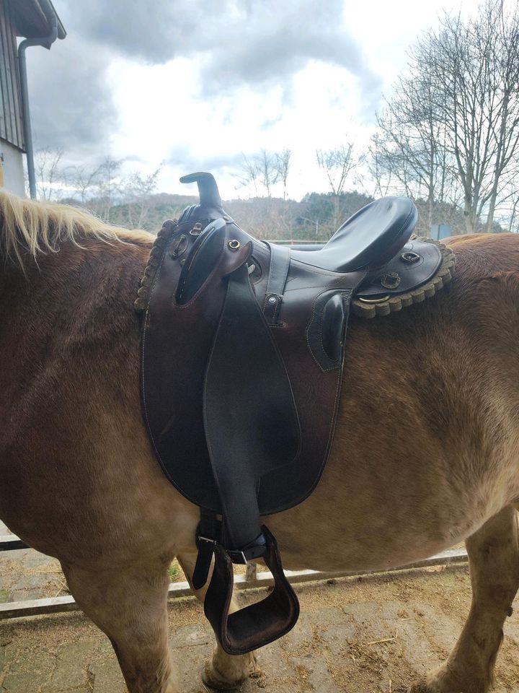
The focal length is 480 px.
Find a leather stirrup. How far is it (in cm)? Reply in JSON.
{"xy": [253, 615], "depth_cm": 70.1}
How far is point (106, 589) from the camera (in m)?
0.67
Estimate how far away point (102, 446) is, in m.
0.61
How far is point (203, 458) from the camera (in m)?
0.62
